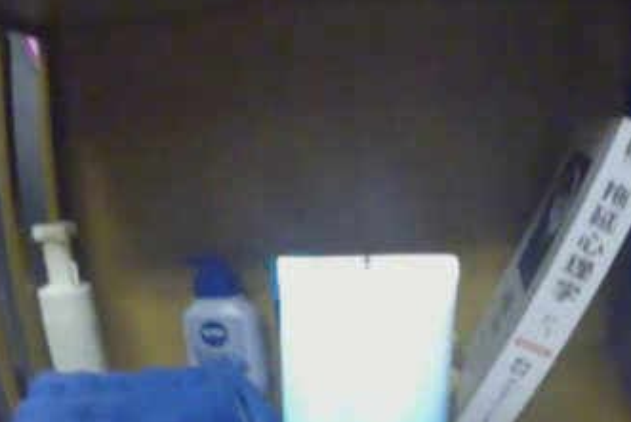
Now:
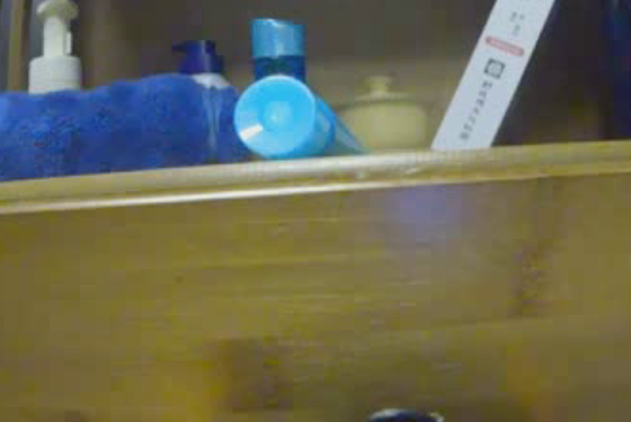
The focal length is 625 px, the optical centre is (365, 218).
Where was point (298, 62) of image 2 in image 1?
hidden
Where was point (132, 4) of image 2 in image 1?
[124, 178]
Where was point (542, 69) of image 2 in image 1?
hidden
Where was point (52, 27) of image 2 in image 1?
[53, 254]
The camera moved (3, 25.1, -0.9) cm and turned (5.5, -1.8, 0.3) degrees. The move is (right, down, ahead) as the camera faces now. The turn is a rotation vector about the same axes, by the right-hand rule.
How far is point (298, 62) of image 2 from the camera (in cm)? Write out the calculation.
Same point in image 1: hidden, so can't triangulate
Depth ≈ 46.5 cm
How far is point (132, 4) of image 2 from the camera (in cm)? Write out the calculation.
Same point in image 1: (124, 178)
Lens distortion: too large to triangulate
Depth ≈ 53.2 cm
